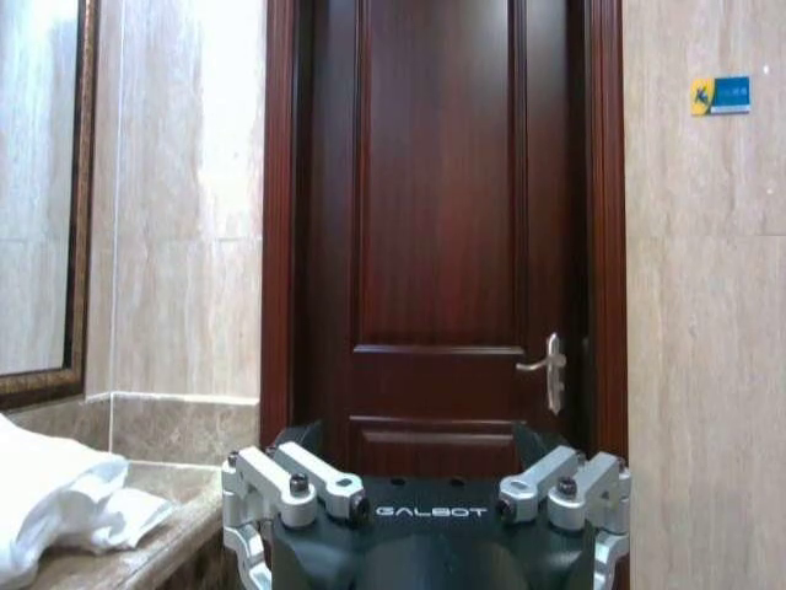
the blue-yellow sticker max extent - 116 mm
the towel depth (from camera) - 518 mm
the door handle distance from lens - 932 mm
